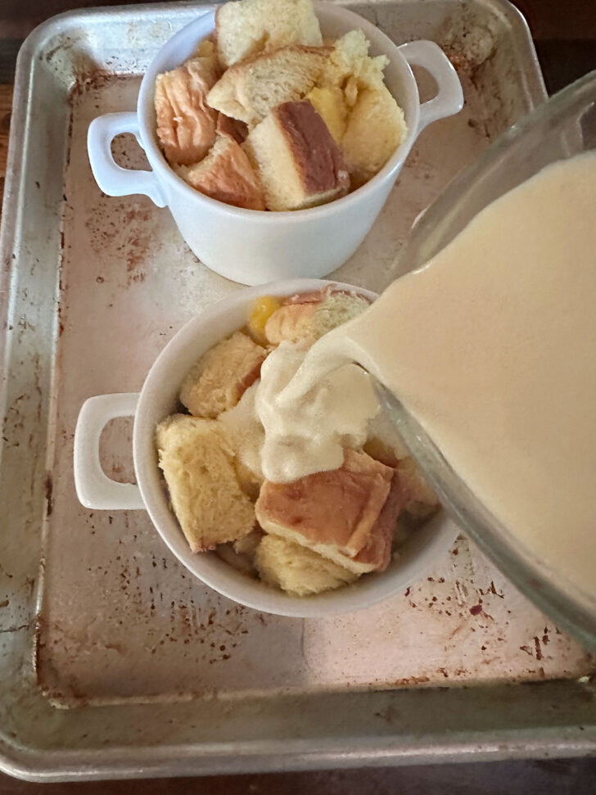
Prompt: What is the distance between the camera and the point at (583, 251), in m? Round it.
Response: Roughly 0.25m from the viewpoint.

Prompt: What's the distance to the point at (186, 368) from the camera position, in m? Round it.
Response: That's 0.33m.

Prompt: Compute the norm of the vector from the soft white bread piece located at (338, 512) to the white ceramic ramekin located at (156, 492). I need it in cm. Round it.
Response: Around 6cm, point to point.

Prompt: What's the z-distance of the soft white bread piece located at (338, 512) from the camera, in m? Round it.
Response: 0.29m, roughly.

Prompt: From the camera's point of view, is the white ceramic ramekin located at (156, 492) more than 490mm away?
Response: no

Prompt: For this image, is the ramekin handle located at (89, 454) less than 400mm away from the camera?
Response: yes

